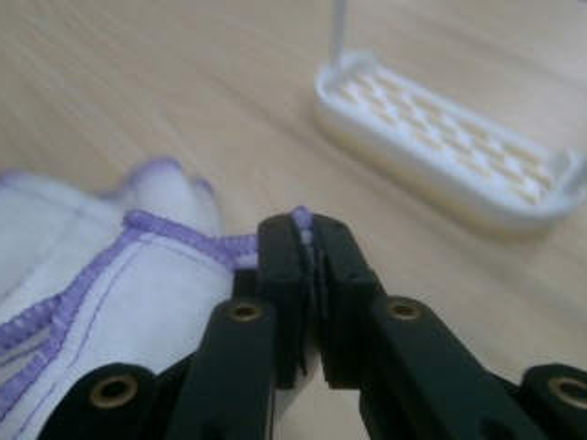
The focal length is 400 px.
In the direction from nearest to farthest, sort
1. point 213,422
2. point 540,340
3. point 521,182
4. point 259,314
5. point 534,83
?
point 213,422 → point 259,314 → point 540,340 → point 521,182 → point 534,83

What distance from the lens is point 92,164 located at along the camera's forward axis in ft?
0.81

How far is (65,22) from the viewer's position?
34.0 cm

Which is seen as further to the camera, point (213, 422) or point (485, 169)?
point (485, 169)

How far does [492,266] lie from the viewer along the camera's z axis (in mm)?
217

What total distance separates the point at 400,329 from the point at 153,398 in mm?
39

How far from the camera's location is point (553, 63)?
319mm

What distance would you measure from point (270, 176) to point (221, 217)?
41 millimetres

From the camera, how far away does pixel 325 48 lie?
0.32 meters

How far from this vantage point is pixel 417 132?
25.4 centimetres

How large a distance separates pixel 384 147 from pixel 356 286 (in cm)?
17.8

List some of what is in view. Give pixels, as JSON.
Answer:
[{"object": "cloth", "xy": [28, 283]}]

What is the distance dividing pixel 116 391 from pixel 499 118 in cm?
29.5

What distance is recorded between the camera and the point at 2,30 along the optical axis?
13.08 inches

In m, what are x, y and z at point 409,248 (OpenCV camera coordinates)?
(0.062, 0.015, 0.221)

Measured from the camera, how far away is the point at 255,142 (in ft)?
0.86

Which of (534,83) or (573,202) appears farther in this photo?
(534,83)

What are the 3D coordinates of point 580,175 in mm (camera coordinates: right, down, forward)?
(138, -22, 203)
